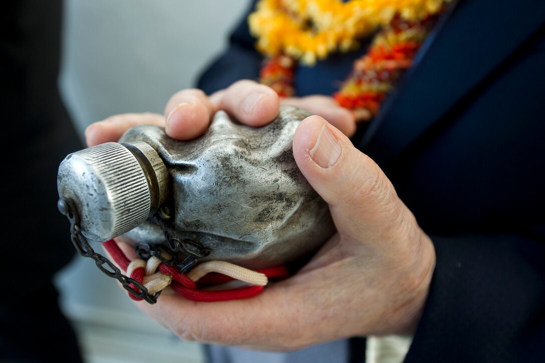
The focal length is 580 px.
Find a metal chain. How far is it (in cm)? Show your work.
Location: (141, 252)
Endpoints: (70, 236), (193, 264)
Span in the image = √((193 - 70)² + (264 - 236)²) = 126 px
Physical span ≈ 5.1 cm
Distance = focal length · physical span / span in the image = 580 · 5.1 / 126 = 23.5 cm
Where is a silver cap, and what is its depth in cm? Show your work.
Location: (105, 190)
Endpoints: (80, 151), (130, 229)
Span in the image = √((130 - 80)² + (229 - 151)²) = 93 px
Physical span ≈ 3.4 cm
Distance = focal length · physical span / span in the image = 580 · 3.4 / 93 = 21.2 cm
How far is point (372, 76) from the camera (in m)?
0.34
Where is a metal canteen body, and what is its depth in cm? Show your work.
Location: (204, 191)
Endpoints: (57, 179), (326, 204)
Span in the image = √((326 - 57)² + (204 - 179)²) = 270 px
Physical span ≈ 10.7 cm
Distance = focal length · physical span / span in the image = 580 · 10.7 / 270 = 23.0 cm
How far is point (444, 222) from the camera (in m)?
0.31
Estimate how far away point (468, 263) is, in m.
0.28
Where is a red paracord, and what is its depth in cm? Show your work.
Location: (191, 285)
Endpoints: (104, 247), (285, 277)
Span in the image = √((285 - 104)² + (277 - 247)²) = 183 px
Physical span ≈ 8.1 cm
Distance = focal length · physical span / span in the image = 580 · 8.1 / 183 = 25.7 cm
